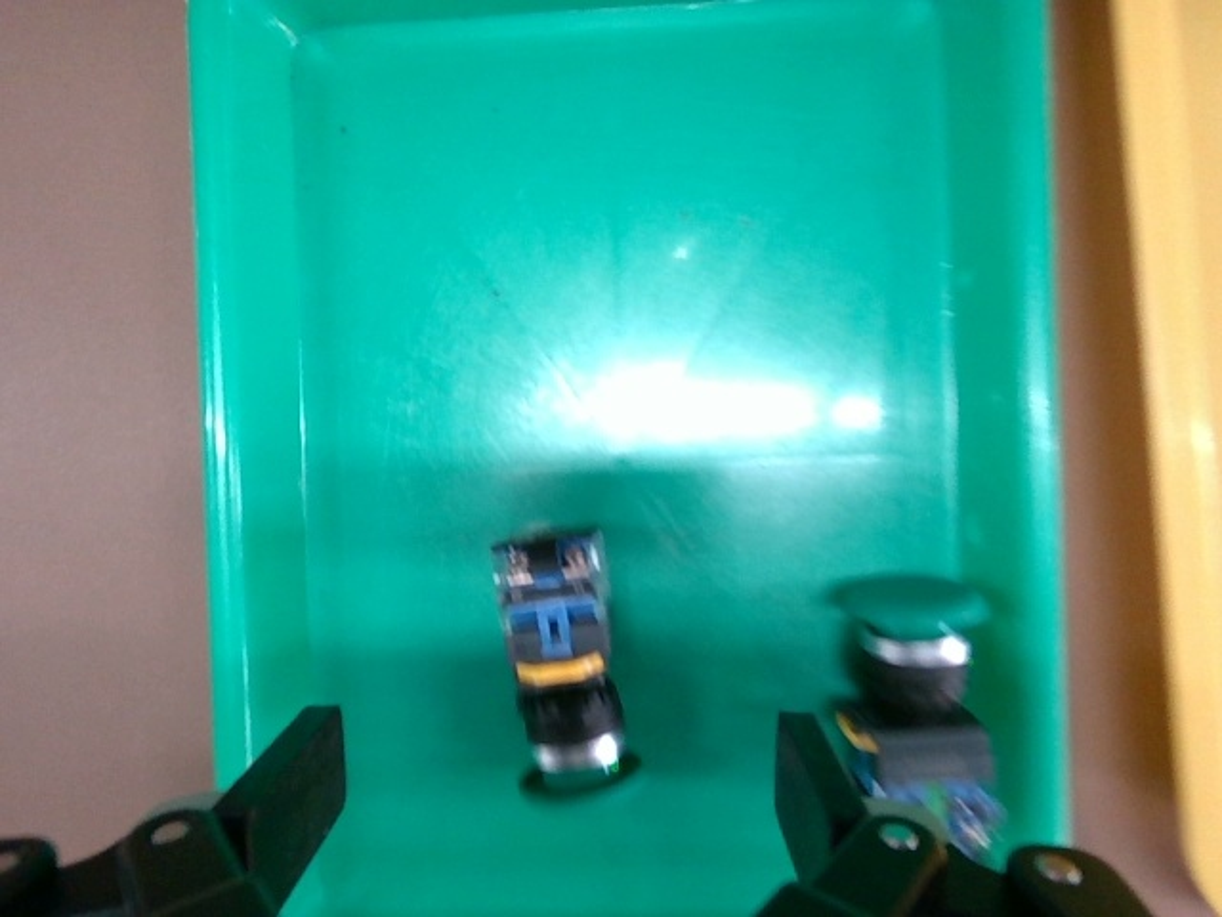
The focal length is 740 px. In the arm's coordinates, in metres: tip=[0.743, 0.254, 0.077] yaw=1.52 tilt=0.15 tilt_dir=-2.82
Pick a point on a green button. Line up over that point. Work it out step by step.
Green button: pixel (560, 660)
Where the gripper would land: (585, 677)
Error right in the image ≈ -0.007 m
Error up in the image ≈ 0.005 m
Image right, in the arm's axes = (cos(yaw), sin(yaw)) = (cos(1.52), sin(1.52)) = (0.051, 0.999)
Image up, in the arm's axes = (-sin(yaw), cos(yaw)) = (-0.999, 0.051)
Move = error right · image right + error up · image up = -0.007 · (0.051, 0.999) + 0.005 · (-0.999, 0.051) = (-0.005, -0.007) m
Target = tip + move = (0.743, 0.254) + (-0.005, -0.007) = (0.738, 0.247) m
Length of the move = √((-0.005)² + (-0.007)²) = 0.009 m
Lined up before the move (within 0.02 m)? 0.009 < 0.02, so yes
